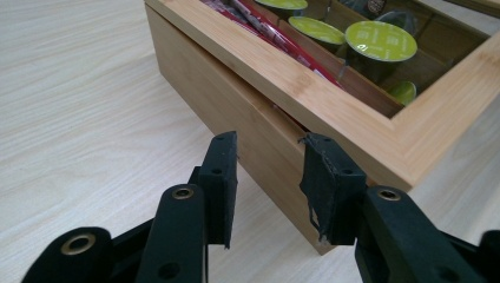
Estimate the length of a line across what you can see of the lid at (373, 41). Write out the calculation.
Physical size ~ 5.2 cm
Endpoints: (347, 41), (414, 41)
Size in the image = 414 - 347 = 67 px
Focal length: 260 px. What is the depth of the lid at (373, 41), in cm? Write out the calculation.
Depth = focal length * physical size / size in the image = 260 * 5.2 / 67 = 20.2 cm
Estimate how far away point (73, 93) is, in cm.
24.3
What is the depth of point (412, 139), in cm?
11.9
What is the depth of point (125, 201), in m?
0.188
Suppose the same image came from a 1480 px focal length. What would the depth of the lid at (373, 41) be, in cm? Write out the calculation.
Depth = focal length * physical size / size in the image = 1480 * 5.2 / 67 = 114.9 cm
